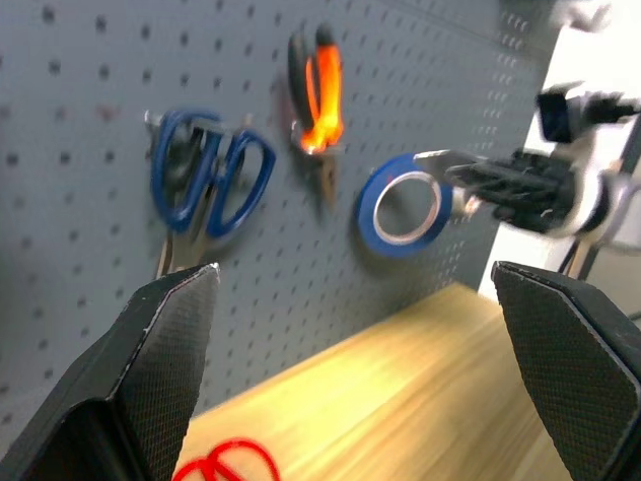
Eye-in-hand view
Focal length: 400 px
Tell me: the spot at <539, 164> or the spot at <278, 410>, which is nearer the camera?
The nearer to the camera, of the spot at <539, 164> and the spot at <278, 410>, is the spot at <539, 164>.
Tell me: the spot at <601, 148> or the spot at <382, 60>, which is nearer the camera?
The nearer to the camera, of the spot at <601, 148> and the spot at <382, 60>, is the spot at <601, 148>.
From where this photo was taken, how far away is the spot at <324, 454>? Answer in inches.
In camera coordinates, the spot at <324, 454> has a depth of 14.5 inches.
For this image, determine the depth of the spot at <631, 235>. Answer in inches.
The camera sees the spot at <631, 235> at a depth of 13.3 inches.
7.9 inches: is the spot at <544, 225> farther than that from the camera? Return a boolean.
True
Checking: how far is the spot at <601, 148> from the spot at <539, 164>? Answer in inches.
A straight line from the spot at <601, 148> to the spot at <539, 164> would be 1.9 inches long.
